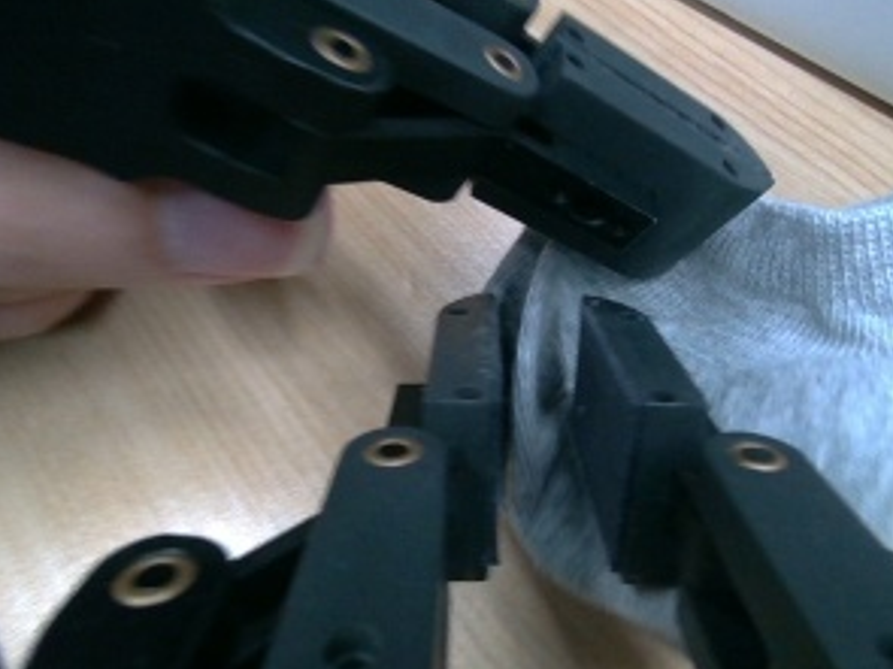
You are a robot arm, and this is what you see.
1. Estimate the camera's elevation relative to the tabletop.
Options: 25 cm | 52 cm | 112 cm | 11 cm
11 cm
